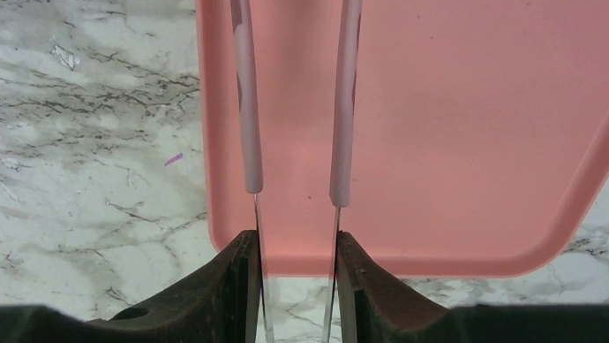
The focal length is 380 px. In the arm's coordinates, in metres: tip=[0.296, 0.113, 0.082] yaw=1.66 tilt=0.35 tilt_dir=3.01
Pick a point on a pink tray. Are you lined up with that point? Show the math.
Pink tray: pixel (516, 63)
Where the gripper would land: (292, 163)
Offset right in the image ≈ 0.111 m
Offset up in the image ≈ 0.049 m
Image right, in the arm's axes = (cos(yaw), sin(yaw)) = (cos(1.66), sin(1.66)) = (-0.089, 0.996)
Image up, in the arm's axes = (-sin(yaw), cos(yaw)) = (-0.996, -0.089)
Move = offset right × image right + offset up × image up = 0.111 × (-0.089, 0.996) + 0.049 × (-0.996, -0.089) = (-0.059, 0.106) m
Target = tip + move = (0.296, 0.113) + (-0.059, 0.106) = (0.237, 0.219) m
Length of the move = √((-0.059)² + 0.106²) = 0.121 m
Lined up (within 0.02 m)? 0.121 ≥ 0.02, so no
